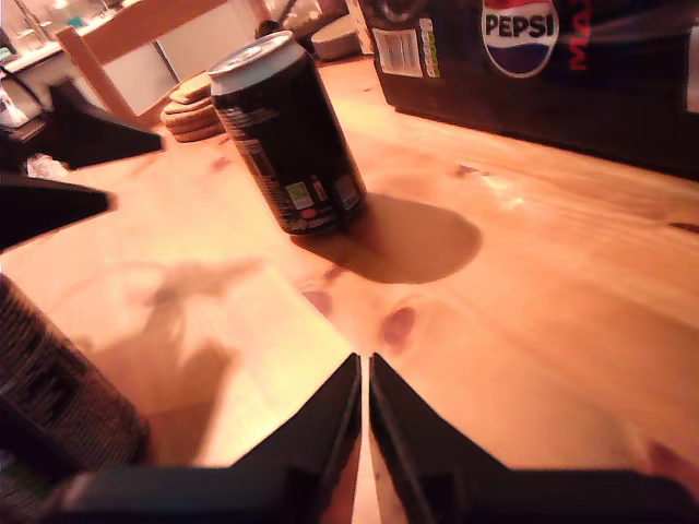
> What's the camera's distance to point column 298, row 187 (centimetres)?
30 cm
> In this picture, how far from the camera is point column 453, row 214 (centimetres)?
29 cm
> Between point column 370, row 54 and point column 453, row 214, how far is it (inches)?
17 in
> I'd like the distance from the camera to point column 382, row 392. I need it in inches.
4 in
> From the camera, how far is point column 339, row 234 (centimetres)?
32 cm
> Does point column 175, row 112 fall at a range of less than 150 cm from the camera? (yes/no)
yes
